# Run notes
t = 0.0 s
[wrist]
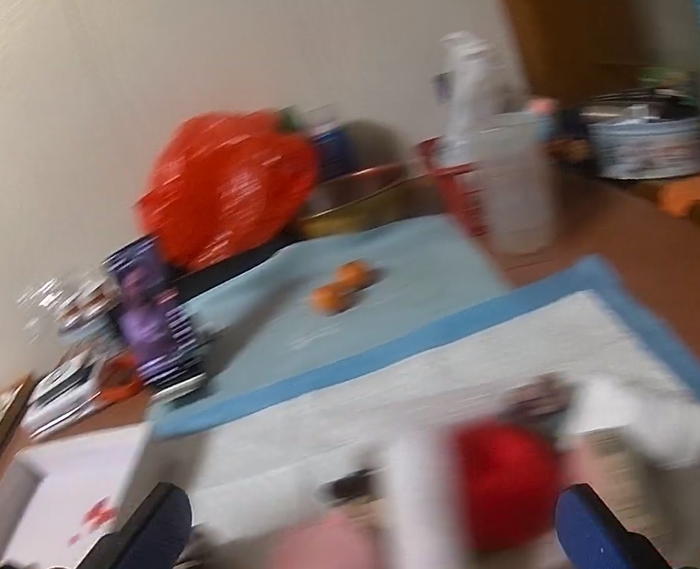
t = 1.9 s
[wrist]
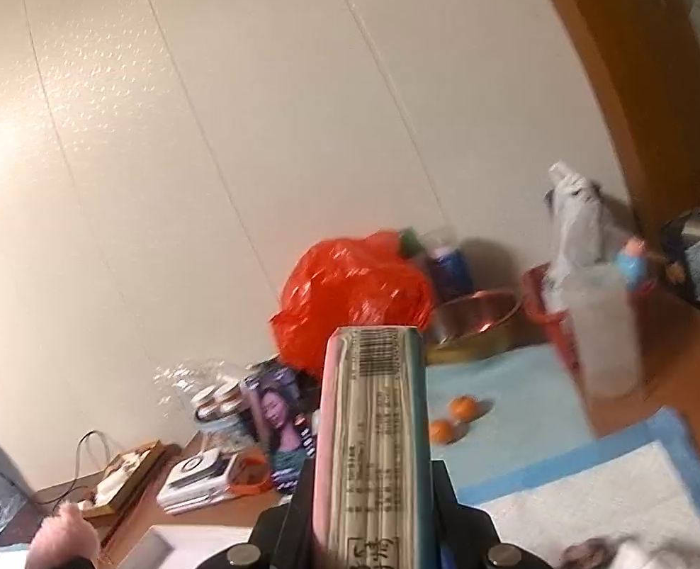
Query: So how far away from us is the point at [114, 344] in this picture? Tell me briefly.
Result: 41.4in from the camera.
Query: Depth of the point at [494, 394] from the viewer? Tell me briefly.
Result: Depth: 21.9in.
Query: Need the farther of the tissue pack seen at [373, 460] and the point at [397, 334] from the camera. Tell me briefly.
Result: My answer is the point at [397, 334].
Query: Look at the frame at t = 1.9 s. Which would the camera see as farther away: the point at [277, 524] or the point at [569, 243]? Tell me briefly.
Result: The point at [569, 243] sits farther back.
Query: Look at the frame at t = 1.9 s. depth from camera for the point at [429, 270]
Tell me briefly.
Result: Maybe 31.0in.
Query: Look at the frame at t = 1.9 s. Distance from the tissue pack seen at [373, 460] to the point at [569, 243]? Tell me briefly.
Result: Approximately 20.6in.
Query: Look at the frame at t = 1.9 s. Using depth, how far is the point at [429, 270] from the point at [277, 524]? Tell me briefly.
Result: Somewhere around 28.5in.
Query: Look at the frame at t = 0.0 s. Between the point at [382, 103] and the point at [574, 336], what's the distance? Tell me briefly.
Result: That's roughly 24.5in.
